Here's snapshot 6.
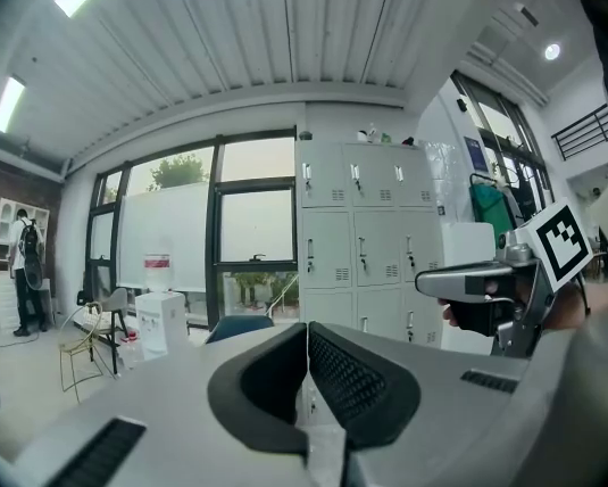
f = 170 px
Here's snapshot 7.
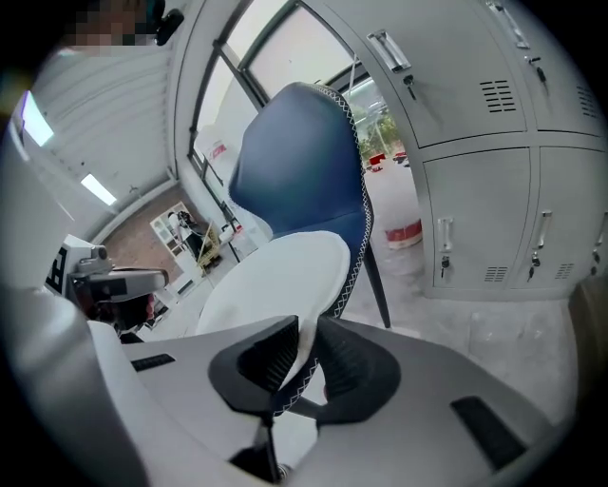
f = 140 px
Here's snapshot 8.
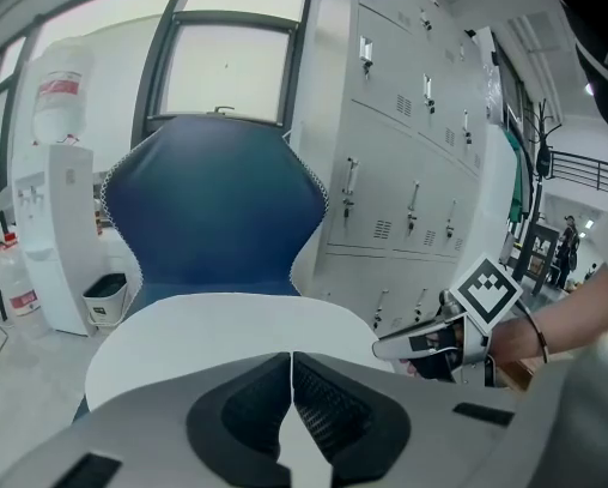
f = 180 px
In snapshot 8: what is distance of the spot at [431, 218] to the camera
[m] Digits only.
0.72
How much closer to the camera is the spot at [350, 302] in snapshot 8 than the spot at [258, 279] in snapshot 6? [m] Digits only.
1.08
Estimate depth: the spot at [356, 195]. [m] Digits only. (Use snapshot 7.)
0.30
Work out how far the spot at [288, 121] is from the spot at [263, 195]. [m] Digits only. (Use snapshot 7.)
0.24
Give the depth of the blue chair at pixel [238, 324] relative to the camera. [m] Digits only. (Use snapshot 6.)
0.88
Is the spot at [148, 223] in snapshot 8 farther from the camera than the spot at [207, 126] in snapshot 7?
No
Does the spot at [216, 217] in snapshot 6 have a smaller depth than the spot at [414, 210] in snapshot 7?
No
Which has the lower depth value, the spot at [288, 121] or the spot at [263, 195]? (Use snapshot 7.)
spot at [288, 121]
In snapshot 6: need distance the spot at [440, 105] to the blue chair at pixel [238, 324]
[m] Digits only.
3.33
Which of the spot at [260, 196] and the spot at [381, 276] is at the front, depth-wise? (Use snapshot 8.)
spot at [260, 196]
